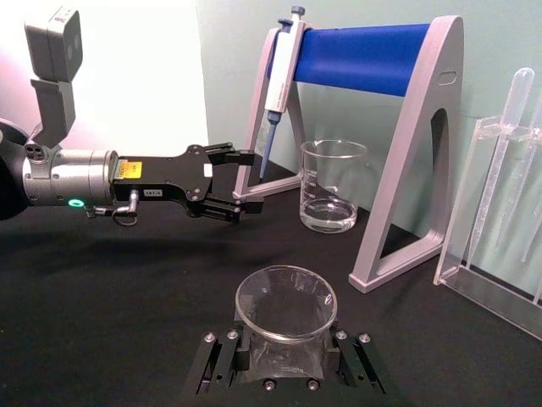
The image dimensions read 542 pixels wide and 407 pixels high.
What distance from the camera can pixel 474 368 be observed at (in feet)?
0.914

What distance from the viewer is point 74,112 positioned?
0.949 ft

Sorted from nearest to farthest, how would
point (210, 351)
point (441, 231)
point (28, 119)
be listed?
point (210, 351)
point (441, 231)
point (28, 119)

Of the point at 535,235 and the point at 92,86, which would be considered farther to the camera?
the point at 92,86

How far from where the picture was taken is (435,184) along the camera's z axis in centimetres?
39.5

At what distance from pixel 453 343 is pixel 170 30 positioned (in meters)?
0.958

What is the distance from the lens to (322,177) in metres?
0.446

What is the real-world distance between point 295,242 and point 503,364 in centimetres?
25.4

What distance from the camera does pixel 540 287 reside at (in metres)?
0.347

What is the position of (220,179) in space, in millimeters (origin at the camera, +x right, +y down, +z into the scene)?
(-96, -48, 663)

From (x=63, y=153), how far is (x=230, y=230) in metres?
0.238

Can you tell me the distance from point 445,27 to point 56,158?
1.204 ft

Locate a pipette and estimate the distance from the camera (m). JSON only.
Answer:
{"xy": [279, 72], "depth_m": 0.449}

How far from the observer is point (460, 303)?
1.139 ft

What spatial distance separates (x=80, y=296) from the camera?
14.08 inches

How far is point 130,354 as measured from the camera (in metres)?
0.291

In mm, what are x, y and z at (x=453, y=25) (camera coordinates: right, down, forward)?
(160, -155, 286)

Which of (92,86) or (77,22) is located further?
(92,86)

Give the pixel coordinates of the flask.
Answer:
(284, 302)
